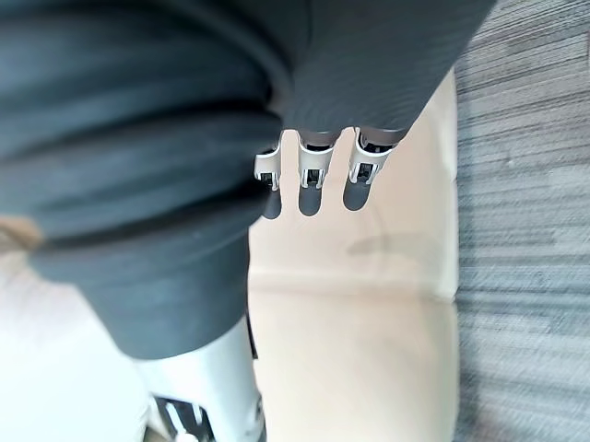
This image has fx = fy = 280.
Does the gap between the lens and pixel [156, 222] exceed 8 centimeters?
No.
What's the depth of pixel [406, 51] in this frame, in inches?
2.4 inches.
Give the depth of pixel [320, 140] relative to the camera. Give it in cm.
13.1 centimeters.
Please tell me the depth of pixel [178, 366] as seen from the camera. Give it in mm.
69 millimeters.
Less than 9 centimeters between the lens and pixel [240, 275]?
Yes.
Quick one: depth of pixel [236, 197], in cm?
6.2 centimeters.
